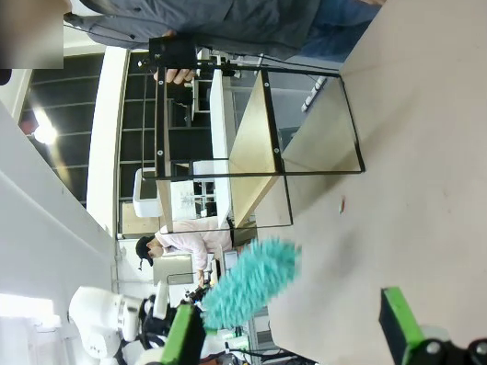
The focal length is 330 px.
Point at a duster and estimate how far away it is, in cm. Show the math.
Pixel: (252, 281)
Edges: (232, 266), (268, 303)
Size in the image = √((268 - 232)² + (303 - 266)²) = 52 px
Physical size ≈ 10.1 cm
Distance from the camera = focal length · physical size / size in the image = 330 · 10.1 / 52 = 64.1 cm
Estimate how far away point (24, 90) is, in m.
4.507
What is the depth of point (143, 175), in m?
0.733
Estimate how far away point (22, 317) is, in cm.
195.9
